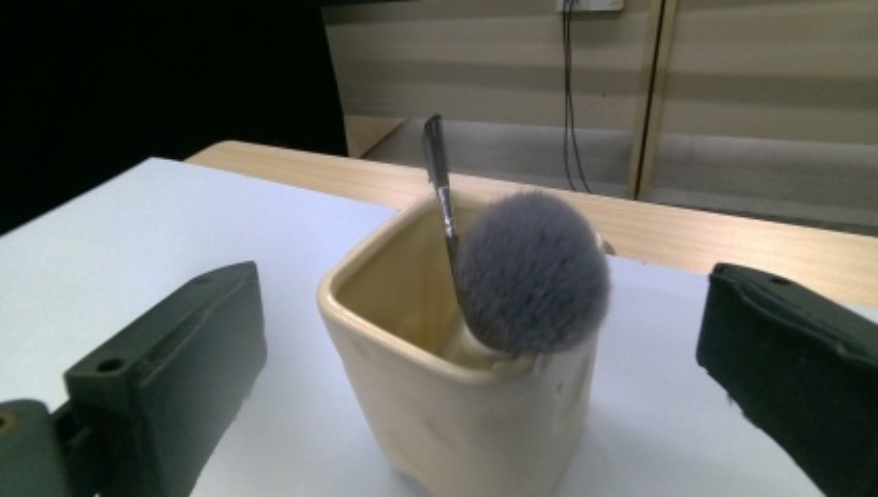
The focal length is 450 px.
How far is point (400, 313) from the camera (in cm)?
20.1
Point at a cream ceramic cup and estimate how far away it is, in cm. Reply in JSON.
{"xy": [466, 382], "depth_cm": 12.0}
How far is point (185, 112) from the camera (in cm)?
94.0
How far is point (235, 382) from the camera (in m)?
0.08
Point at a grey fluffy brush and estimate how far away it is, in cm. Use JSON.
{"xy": [533, 272], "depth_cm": 8.6}
